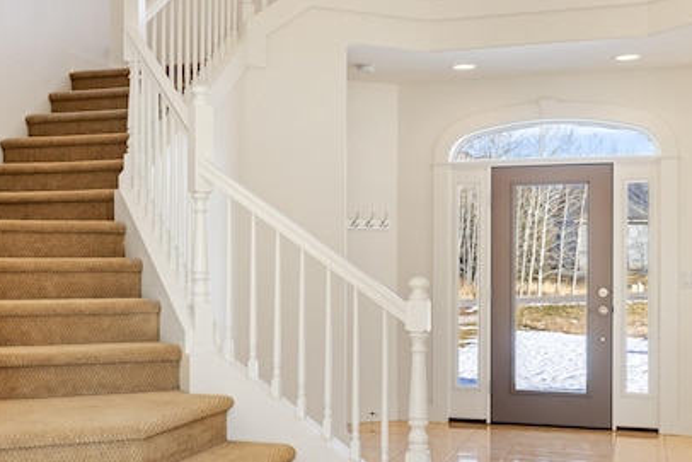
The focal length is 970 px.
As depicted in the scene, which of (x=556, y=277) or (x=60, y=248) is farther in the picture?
(x=556, y=277)

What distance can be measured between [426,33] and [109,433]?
4.46 metres

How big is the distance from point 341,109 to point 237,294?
1.48 metres

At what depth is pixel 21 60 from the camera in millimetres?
6023

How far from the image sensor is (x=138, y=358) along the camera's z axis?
3880 mm

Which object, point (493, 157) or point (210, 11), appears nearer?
point (210, 11)

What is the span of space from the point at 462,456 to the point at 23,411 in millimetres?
3845

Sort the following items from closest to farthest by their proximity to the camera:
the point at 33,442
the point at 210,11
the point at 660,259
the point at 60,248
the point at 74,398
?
the point at 33,442 < the point at 74,398 < the point at 60,248 < the point at 210,11 < the point at 660,259

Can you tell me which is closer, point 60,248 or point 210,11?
point 60,248

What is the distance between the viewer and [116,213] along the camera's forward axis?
478 centimetres

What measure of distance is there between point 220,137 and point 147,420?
3104 mm

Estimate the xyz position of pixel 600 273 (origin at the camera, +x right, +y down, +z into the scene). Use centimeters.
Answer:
(199, 34, 776)

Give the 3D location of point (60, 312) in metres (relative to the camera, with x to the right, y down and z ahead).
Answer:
(-1.20, 0.34, 3.96)

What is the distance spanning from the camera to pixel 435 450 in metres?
6.73

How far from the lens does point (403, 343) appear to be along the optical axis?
805cm

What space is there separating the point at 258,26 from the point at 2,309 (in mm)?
3242

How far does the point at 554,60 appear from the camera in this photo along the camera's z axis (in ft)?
24.1

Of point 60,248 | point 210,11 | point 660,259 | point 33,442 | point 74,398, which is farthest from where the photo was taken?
point 660,259

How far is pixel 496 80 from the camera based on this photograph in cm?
796

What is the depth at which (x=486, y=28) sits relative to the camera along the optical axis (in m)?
6.80

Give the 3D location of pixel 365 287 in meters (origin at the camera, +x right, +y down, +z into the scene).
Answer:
(0.08, 0.22, 3.84)

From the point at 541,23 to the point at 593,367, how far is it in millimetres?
2761

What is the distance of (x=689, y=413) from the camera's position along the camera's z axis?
7.52 m
